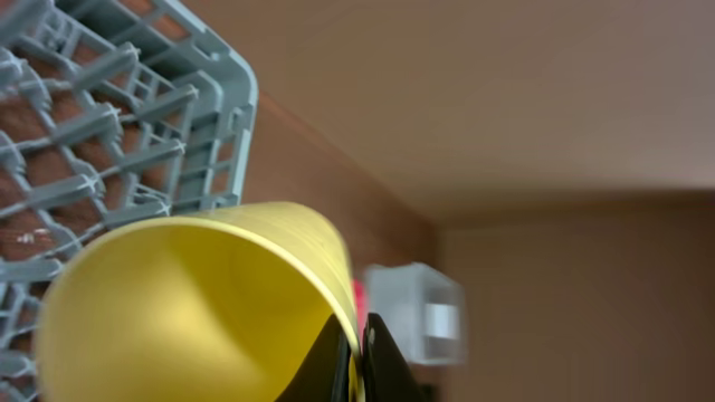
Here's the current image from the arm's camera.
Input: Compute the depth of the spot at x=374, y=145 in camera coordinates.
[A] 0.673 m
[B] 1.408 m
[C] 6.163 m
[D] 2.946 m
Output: [A]
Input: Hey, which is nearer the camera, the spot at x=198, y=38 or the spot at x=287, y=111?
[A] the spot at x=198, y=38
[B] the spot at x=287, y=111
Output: [A]
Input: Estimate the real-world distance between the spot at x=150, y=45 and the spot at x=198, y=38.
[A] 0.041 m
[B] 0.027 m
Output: [A]
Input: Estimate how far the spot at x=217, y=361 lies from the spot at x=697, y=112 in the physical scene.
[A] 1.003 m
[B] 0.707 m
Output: [B]
